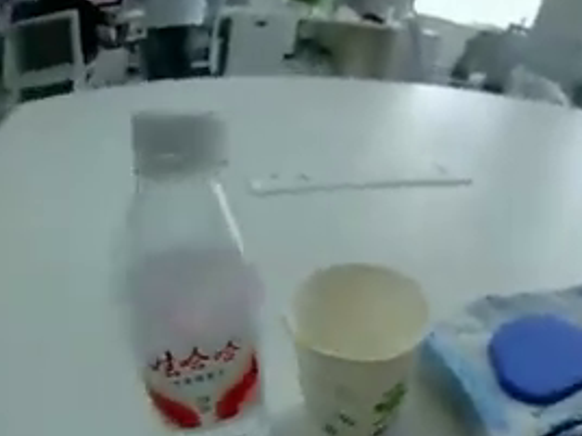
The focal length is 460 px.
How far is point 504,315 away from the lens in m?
0.31

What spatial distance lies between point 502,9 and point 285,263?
11.962 feet

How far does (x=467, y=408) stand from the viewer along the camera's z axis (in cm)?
24.8

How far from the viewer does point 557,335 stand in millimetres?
289

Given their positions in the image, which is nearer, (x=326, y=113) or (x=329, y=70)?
(x=326, y=113)

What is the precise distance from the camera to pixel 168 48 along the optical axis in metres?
2.59

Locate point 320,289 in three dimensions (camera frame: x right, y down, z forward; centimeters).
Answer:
(1.5, 3.5, 23.0)

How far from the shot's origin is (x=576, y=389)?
24.7 cm

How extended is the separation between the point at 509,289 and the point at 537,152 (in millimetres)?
512

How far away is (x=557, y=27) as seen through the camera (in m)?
2.66

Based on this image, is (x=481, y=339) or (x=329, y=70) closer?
(x=481, y=339)

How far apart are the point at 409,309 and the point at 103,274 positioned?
0.26 meters

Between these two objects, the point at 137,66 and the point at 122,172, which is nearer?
the point at 122,172

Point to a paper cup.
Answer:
(355,350)

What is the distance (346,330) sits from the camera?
0.24 meters

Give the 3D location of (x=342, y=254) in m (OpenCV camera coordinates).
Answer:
(0.045, 0.032, 0.399)

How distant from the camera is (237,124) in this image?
0.70 metres

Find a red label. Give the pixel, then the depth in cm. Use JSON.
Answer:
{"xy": [209, 387], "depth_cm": 16.0}

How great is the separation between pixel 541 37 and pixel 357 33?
1.70 metres

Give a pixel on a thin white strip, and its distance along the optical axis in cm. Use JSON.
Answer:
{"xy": [359, 178], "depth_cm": 54.7}
